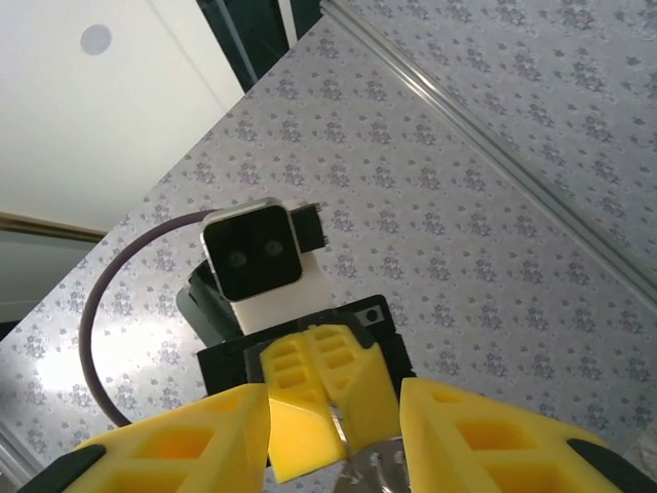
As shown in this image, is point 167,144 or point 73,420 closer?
point 73,420

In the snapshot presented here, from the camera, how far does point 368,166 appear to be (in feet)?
2.557

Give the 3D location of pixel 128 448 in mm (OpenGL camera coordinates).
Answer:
(-32, -32, -64)

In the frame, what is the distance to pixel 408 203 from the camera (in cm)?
77.0

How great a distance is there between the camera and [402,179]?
0.775 metres

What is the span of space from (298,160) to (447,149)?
0.952 feet

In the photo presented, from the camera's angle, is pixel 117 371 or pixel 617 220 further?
pixel 117 371

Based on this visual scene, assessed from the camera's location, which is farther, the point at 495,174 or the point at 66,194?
the point at 66,194

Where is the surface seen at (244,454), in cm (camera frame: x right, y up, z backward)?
(-1.5, -3.7, -7.2)

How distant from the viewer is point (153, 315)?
2.500 feet

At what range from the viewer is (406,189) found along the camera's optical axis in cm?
77.3

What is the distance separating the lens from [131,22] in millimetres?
1821

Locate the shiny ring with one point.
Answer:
[375, 464]

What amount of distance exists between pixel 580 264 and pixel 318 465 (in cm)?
78.4

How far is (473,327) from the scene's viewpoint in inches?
29.27

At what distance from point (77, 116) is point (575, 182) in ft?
7.112

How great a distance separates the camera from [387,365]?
0.209 m

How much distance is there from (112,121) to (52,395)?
1.819 m
